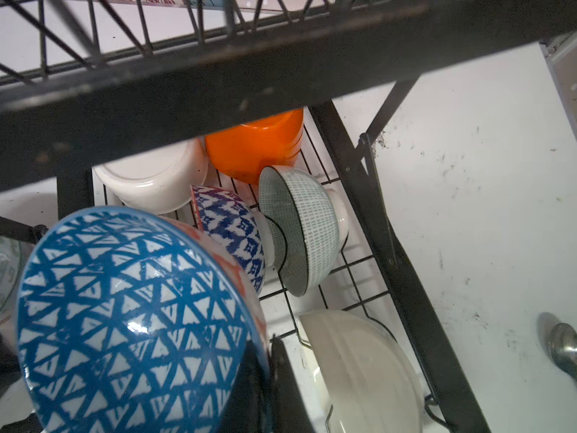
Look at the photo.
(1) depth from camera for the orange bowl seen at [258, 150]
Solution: roughly 9.1 inches
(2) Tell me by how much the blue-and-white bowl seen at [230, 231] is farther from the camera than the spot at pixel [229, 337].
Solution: roughly 1.7 inches
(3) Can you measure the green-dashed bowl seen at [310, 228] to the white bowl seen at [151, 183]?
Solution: roughly 5.8 inches
